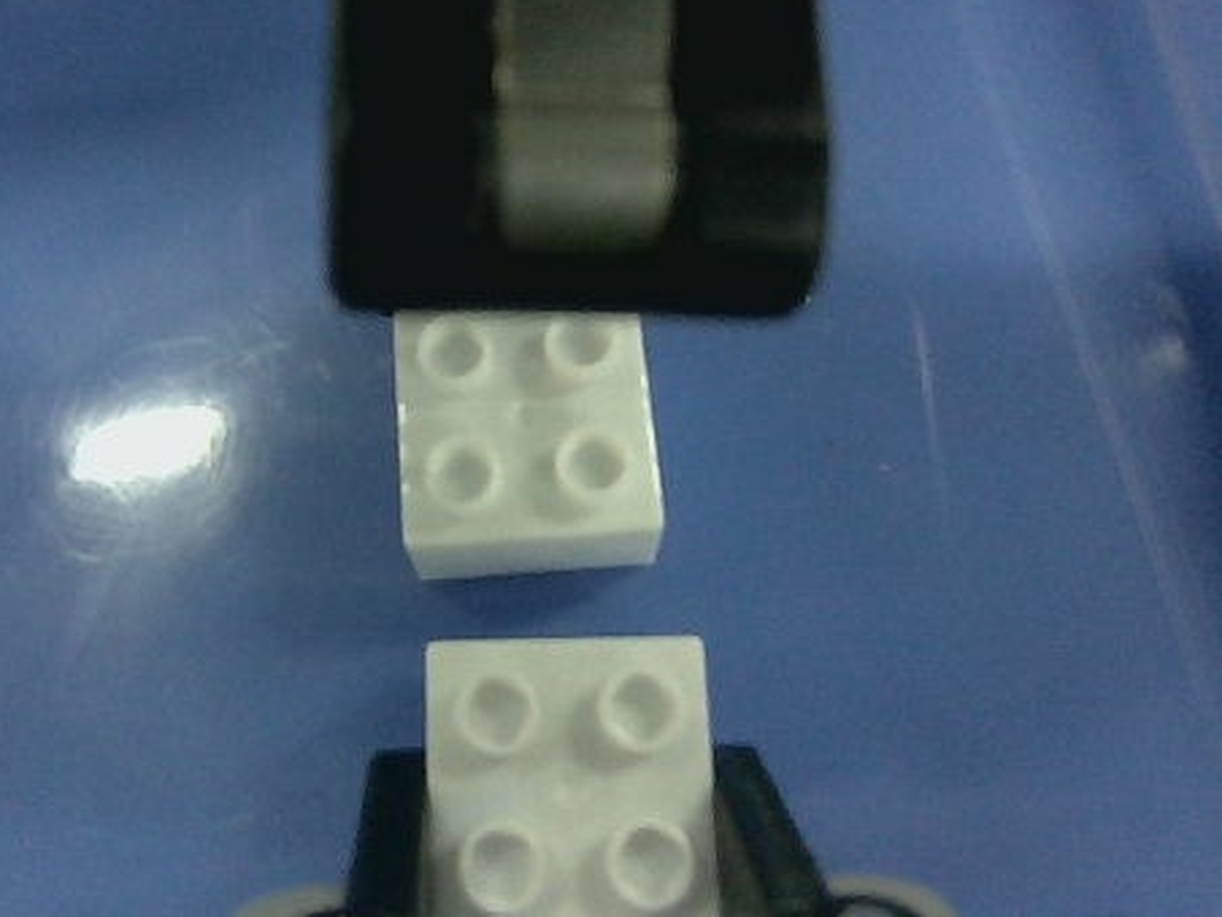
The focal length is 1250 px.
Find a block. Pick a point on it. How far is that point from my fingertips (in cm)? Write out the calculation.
Where the fingertips would meet: pixel (566, 837), depth ≈ 16.0 cm
Block: pixel (569, 742), depth ≈ 13.7 cm
Forward = object depth - fingertip depth = 13.7 - 16.0 = -2.3 cm
Right of the fingertips ≈ -0.1 cm
Down from the fingertips ≈ -1.9 cm
Distance = √(forward² + right² + down²) = √((-2.3)² + (-0.1)² + (-1.9)²) = 3.0 cm
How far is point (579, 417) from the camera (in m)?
0.156
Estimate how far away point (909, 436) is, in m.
0.171
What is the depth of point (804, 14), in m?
0.067
